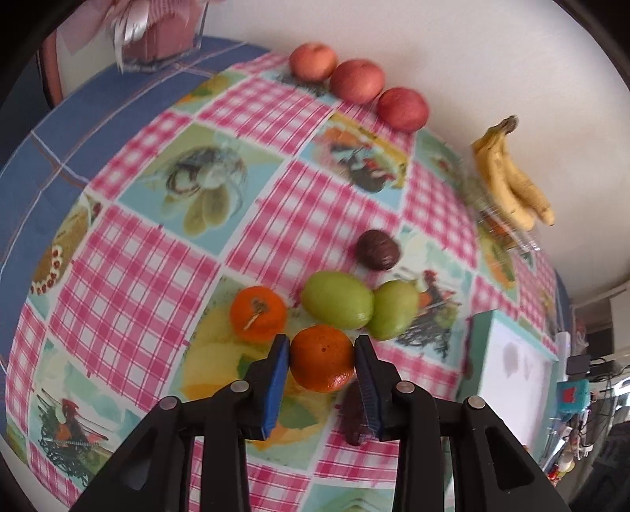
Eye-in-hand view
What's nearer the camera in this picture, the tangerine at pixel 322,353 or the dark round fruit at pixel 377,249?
the tangerine

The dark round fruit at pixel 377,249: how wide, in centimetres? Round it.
4 centimetres

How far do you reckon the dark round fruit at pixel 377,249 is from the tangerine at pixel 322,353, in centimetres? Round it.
10 centimetres

